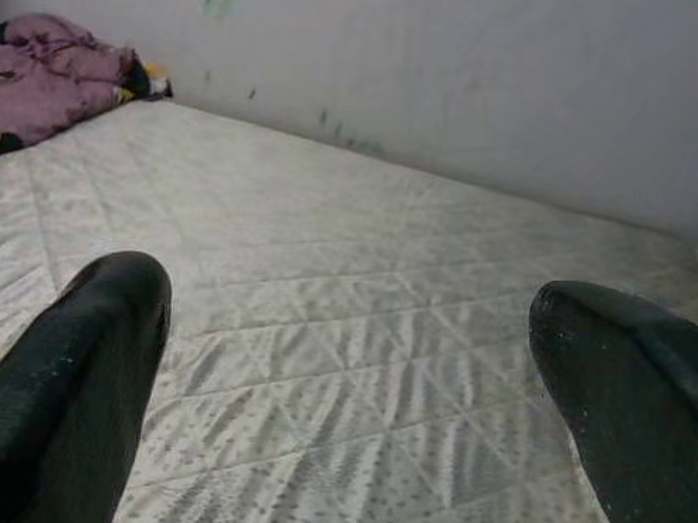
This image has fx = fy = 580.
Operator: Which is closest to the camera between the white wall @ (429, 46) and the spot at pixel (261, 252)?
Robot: The spot at pixel (261, 252)
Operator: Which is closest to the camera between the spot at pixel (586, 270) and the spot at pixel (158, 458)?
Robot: The spot at pixel (158, 458)
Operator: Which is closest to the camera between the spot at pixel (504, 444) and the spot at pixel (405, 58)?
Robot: The spot at pixel (504, 444)
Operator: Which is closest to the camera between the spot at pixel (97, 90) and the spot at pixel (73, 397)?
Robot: The spot at pixel (73, 397)
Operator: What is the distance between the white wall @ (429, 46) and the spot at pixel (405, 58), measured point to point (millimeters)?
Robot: Approximately 57 millimetres
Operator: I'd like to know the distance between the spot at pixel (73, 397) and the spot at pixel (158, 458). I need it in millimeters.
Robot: Approximately 508 millimetres
